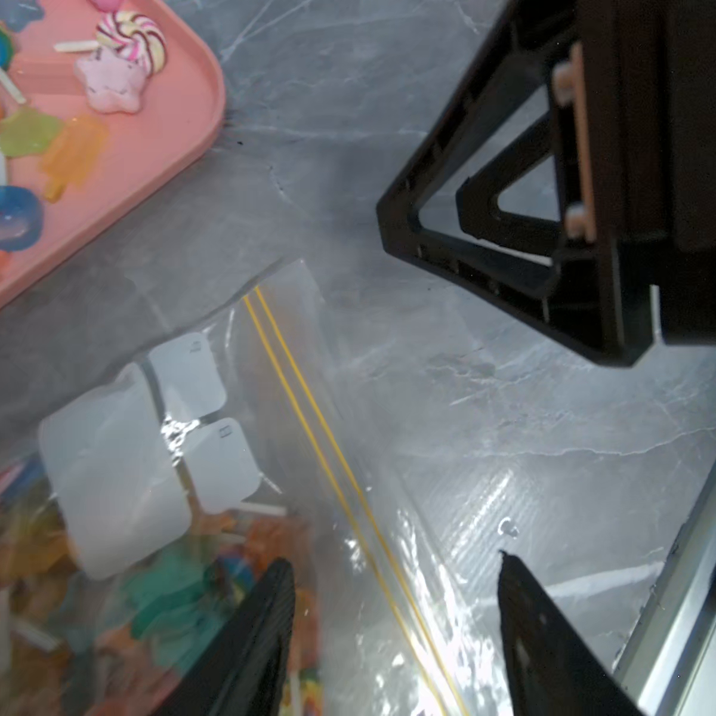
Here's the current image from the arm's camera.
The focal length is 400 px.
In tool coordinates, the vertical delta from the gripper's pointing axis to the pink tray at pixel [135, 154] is 8.2 cm up.
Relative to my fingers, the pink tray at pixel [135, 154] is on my left.
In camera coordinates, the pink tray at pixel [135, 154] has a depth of 16.2 cm.
